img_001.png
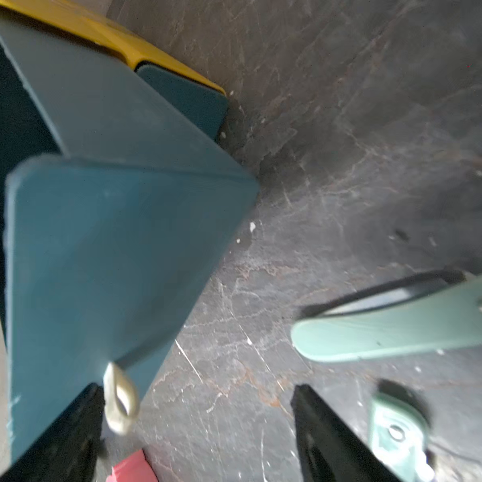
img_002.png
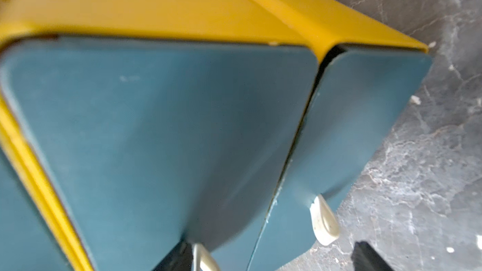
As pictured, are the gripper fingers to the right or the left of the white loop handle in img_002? left
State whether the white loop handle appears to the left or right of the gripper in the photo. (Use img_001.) left
